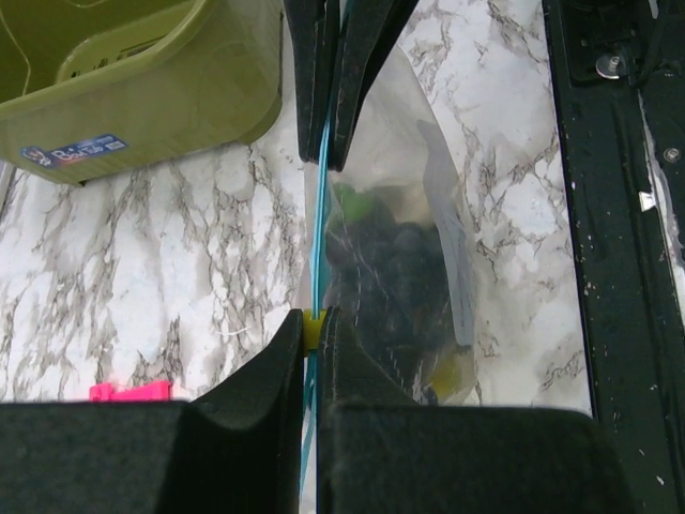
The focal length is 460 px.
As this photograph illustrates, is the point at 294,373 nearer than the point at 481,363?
Yes

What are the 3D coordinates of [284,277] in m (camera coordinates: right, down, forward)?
(-0.057, 0.021, 0.451)

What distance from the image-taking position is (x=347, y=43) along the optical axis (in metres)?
0.132

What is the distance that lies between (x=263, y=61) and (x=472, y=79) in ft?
0.684

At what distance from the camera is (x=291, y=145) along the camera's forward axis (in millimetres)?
503

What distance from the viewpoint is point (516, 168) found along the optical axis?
1.346ft

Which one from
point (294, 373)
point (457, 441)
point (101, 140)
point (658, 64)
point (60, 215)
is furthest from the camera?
point (60, 215)

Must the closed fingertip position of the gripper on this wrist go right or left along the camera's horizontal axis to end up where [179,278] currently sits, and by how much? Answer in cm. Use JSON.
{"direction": "left", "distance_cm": 16.7}

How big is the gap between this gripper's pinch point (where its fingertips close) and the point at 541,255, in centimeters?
28.7

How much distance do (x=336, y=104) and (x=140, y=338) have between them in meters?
0.422

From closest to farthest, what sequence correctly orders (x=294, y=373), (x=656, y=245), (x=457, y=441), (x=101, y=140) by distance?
(x=457, y=441), (x=294, y=373), (x=656, y=245), (x=101, y=140)

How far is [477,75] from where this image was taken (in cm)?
45.5

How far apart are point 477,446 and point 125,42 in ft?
2.433

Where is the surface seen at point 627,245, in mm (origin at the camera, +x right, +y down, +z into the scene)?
(221, -9, 358)

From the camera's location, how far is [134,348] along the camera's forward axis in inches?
19.06

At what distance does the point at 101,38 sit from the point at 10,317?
0.399 m

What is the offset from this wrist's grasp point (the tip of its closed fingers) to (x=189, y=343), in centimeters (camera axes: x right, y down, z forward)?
(-14.5, 6.6, 31.4)

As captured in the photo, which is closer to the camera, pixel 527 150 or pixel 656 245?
pixel 656 245

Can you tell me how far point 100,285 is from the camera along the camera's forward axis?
1.740ft

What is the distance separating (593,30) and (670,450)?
0.356 meters

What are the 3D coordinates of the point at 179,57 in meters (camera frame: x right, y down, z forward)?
(-0.134, -0.164, 0.380)

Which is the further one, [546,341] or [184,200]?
[184,200]

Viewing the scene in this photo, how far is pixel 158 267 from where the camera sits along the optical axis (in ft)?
1.669

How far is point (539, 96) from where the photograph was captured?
16.76 inches

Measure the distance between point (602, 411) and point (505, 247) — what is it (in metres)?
0.142

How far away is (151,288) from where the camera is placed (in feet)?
1.649

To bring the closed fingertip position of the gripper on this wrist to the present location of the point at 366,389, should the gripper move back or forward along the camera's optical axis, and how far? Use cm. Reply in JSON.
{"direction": "back", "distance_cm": 6.5}
